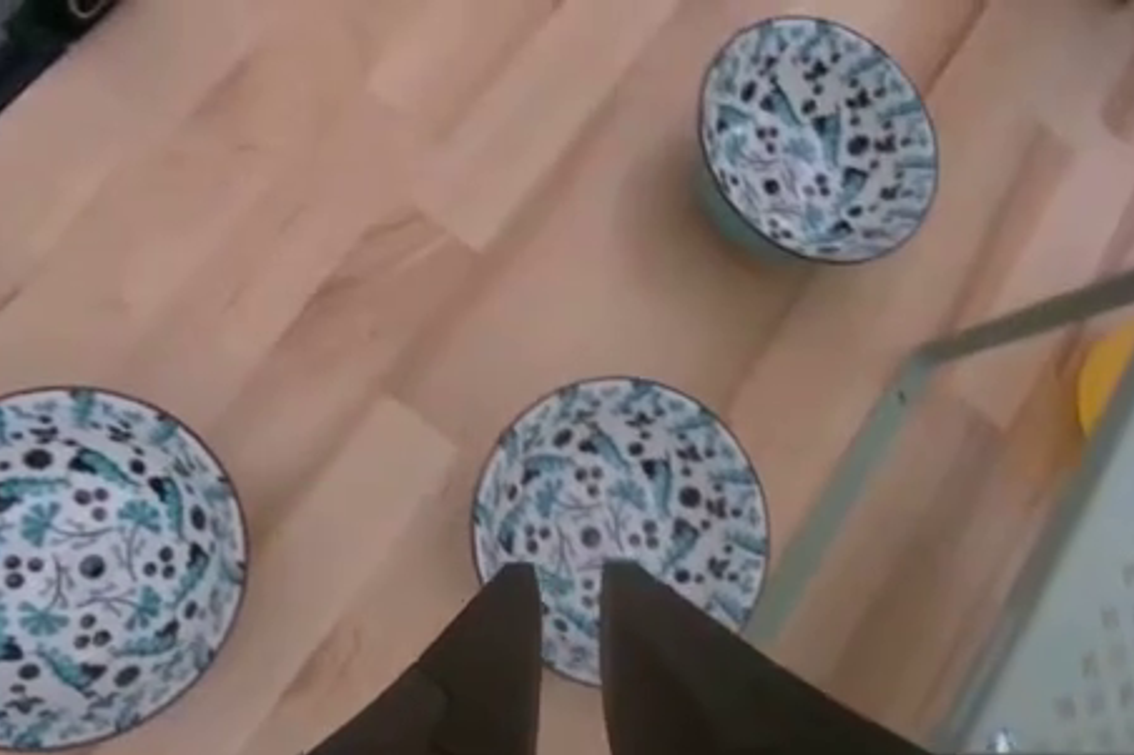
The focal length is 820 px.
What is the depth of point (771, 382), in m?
0.40
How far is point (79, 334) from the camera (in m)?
0.33
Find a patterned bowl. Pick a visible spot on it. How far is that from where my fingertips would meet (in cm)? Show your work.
Where the fingertips would meet: pixel (576, 595), depth ≈ 10.9 cm
Patterned bowl: pixel (48, 575), depth ≈ 30.7 cm
Ahead = object depth - fingertip depth = 30.7 - 10.9 = 19.8 cm
Right of the fingertips ≈ -18.1 cm
Down from the fingertips ≈ 2.7 cm
Total distance = sqrt(ahead^2 + right^2 + down^2) = sqrt(19.8^2 + (-18.1)^2 + 2.7^2) = 27.0 cm
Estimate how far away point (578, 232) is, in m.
0.39
